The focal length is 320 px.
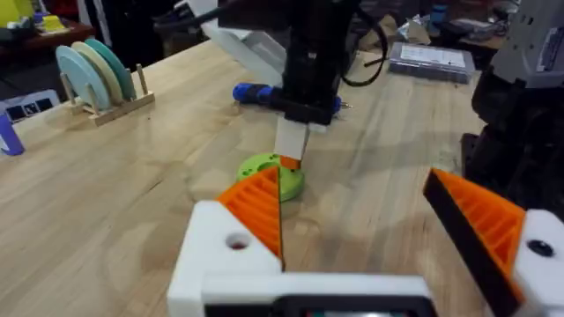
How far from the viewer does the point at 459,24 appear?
4.540ft

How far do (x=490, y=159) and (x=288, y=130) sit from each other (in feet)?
0.91

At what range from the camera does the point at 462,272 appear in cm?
33.8

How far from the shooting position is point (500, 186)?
418mm

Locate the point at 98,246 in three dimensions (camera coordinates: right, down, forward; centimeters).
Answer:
(-19.5, 9.1, 34.5)

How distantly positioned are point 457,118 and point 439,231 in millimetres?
326

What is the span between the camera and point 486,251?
0.482ft

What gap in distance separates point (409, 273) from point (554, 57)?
0.853 ft

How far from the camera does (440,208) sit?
0.18 metres

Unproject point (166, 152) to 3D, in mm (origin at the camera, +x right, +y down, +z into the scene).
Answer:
(-171, -14, 488)

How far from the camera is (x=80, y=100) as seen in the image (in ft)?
1.91

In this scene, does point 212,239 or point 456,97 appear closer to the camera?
point 212,239

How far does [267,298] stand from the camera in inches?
3.90

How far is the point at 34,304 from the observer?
0.29 m

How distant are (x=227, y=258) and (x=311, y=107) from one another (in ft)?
0.71

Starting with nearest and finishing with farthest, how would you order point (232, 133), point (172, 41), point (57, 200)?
point (57, 200) < point (232, 133) < point (172, 41)

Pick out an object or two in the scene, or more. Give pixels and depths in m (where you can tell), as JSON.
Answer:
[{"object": "holder", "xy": [105, 114], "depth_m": 0.548}, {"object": "disc", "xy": [262, 165]}, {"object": "screwdriver", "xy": [256, 92], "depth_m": 0.607}]

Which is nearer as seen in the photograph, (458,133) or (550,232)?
(550,232)
